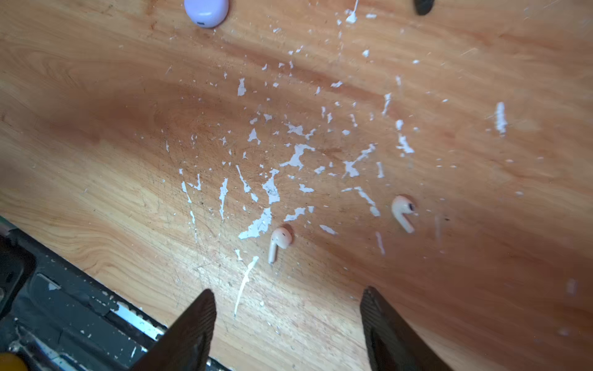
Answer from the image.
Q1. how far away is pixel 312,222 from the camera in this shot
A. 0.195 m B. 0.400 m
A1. A. 0.195 m

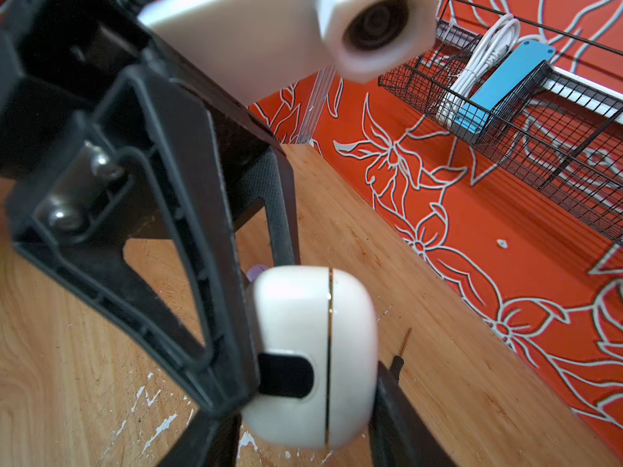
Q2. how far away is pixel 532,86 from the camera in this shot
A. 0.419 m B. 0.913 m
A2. A. 0.419 m

